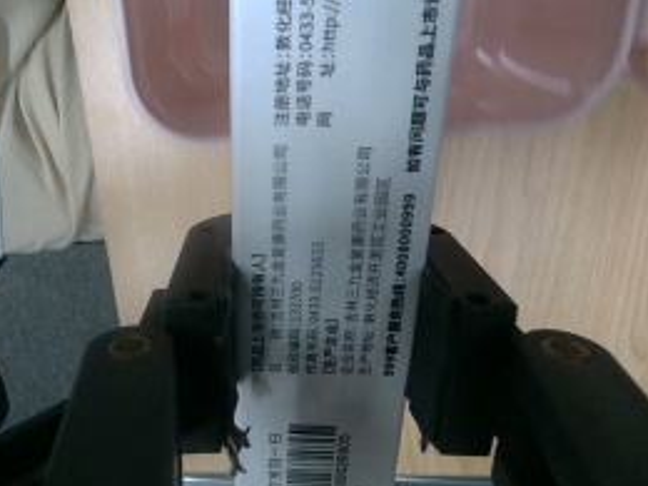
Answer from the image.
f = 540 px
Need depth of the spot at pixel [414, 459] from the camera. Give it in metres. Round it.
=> Around 0.42 metres
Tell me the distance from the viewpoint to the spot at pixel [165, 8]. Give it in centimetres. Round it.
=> Around 19 centimetres
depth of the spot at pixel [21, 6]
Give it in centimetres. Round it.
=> Around 31 centimetres
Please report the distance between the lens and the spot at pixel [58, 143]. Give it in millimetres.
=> Around 339 millimetres
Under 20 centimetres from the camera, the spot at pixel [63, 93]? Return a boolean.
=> False
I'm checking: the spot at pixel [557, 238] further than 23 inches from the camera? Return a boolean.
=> False
